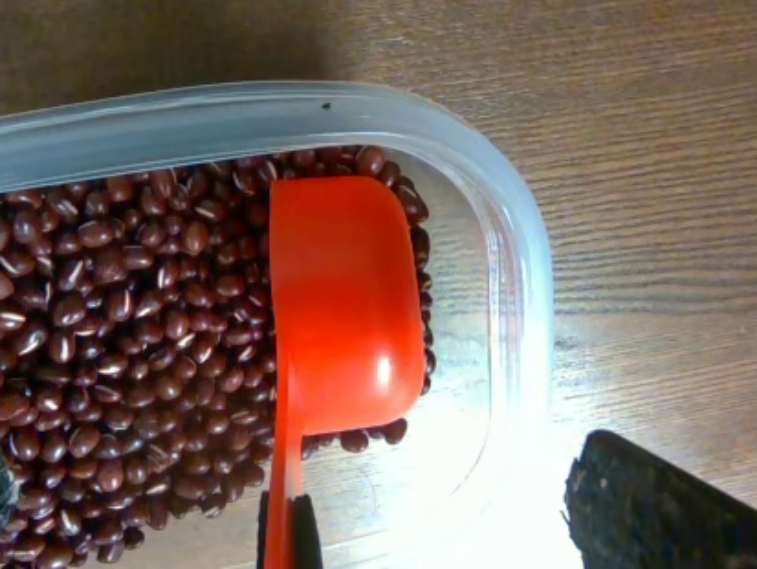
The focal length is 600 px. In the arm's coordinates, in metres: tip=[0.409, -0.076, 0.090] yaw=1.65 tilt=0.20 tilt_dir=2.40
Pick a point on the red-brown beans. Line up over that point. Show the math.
Red-brown beans: pixel (81, 349)
Spot straight below the gripper: (265, 318)
Error right in the image ≈ -0.041 m
Error up in the image ≈ -0.002 m
Image right, in the arm's axes = (cos(yaw), sin(yaw)) = (cos(1.65), sin(1.65)) = (-0.079, 0.997)
Image up, in the arm's axes = (-sin(yaw), cos(yaw)) = (-0.997, -0.079)
Move = error right · image right + error up · image up = -0.041 · (-0.079, 0.997) + (-0.002) · (-0.997, -0.079) = (0.005, -0.041) m
Goal = tip + move = (0.409, -0.076) + (0.005, -0.041) = (0.414, -0.117) m
Length of the move = √(0.005² + (-0.041)²) = 0.041 m
Lined up already (within 0.02 m)? 0.041 ≥ 0.02, so no
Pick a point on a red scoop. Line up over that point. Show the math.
Red scoop: pixel (345, 312)
Spot straight below the gripper: (265, 318)
Error right in the image ≈ 0.015 m
Error up in the image ≈ 0.011 m
Image right, in the arm's axes = (cos(yaw), sin(yaw)) = (cos(1.65), sin(1.65)) = (-0.079, 0.997)
Image up, in the arm's axes = (-sin(yaw), cos(yaw)) = (-0.997, -0.079)
Move = error right · image right + error up · image up = 0.015 · (-0.079, 0.997) + 0.011 · (-0.997, -0.079) = (-0.012, 0.014) m
Goal = tip + move = (0.409, -0.076) + (-0.012, 0.014) = (0.397, -0.062) m
Length of the move = √((-0.012)² + 0.014²) = 0.018 m
Lined up already (within 0.02 m)? 0.018 < 0.02, so yes
